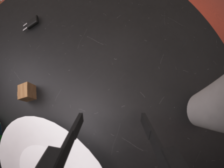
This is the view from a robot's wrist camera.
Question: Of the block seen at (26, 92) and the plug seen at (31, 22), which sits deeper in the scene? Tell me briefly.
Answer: The plug.

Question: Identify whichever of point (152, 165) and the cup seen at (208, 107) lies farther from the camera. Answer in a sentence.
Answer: I'd go with point (152, 165).

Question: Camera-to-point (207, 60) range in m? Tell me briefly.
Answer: Estimated at 0.182 metres.

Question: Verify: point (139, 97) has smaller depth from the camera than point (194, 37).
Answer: Yep.

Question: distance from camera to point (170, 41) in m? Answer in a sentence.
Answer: It's about 0.196 metres away.

